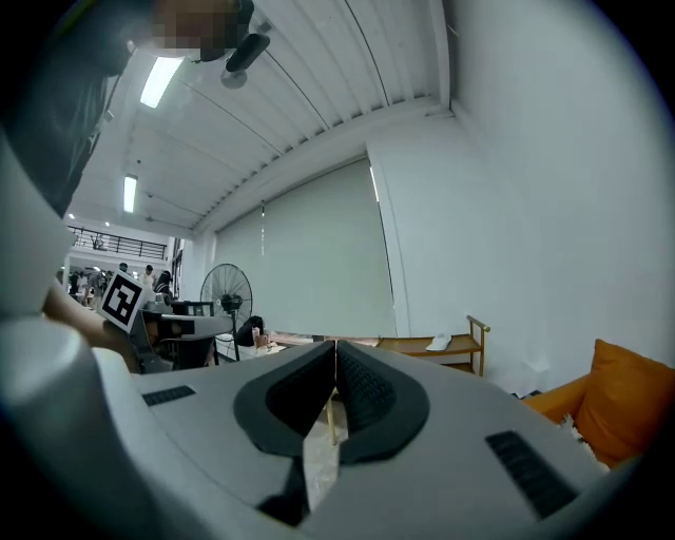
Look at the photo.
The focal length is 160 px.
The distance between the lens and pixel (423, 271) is 110.5 cm.
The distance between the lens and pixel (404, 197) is 121.9 cm.
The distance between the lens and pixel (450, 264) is 102.1 cm.
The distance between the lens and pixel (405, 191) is 121.9 cm.
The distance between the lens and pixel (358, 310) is 144.8 cm.
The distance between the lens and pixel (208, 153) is 145.4 cm.
